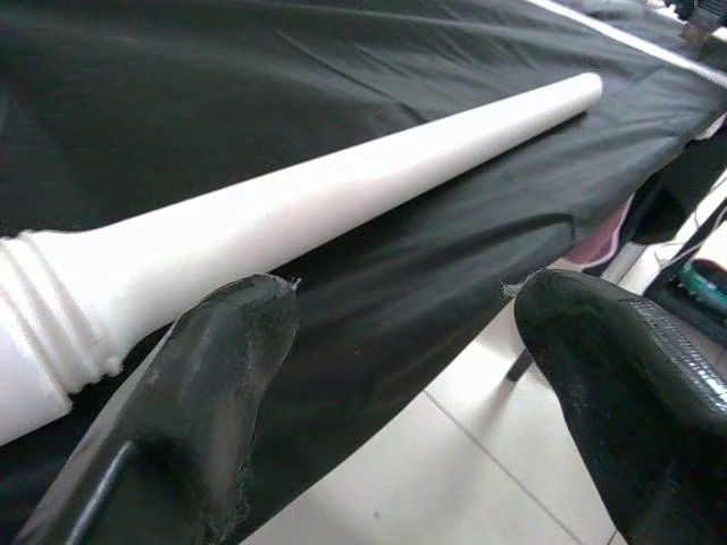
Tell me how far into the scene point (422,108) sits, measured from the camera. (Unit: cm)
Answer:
35.3 centimetres.
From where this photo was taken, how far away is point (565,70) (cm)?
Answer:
48.2 centimetres.
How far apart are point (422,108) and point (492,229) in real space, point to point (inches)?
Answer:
5.5 inches.
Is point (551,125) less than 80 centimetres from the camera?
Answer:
Yes.
